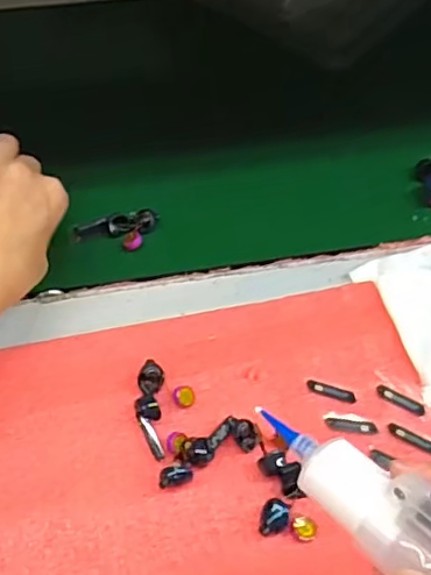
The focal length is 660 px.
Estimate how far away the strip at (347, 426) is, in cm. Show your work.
Endpoints: (323, 421), (378, 429)
Real span: about 3.0 cm
Span in the image = sqrt((378 - 323)^2 + (429 - 421)^2) = 56 px
Distance from the camera = focal length * real span / span in the image = 660 * 3.0 / 56 = 35.4 cm
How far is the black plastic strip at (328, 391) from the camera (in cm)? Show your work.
Endpoints: (305, 383), (356, 399)
Real span: about 3.0 cm
Span in the image = sqrt((356 - 305)^2 + (399 - 383)^2) = 53 px
Distance from the camera = focal length * real span / span in the image = 660 * 3.0 / 53 = 37.4 cm
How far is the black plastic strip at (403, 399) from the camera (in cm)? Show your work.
Endpoints: (376, 388), (425, 412)
Real span: about 3.0 cm
Span in the image = sqrt((425 - 376)^2 + (412 - 388)^2) = 55 px
Distance from the camera = focal length * real span / span in the image = 660 * 3.0 / 55 = 36.0 cm
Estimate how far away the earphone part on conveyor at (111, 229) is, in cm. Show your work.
Endpoints: (72, 235), (160, 219)
Real span: about 5.9 cm
Span in the image = sqrt((160 - 72)^2 + (235 - 219)^2) = 89 px
Distance from the camera = focal length * real span / span in the image = 660 * 5.9 / 89 = 43.8 cm
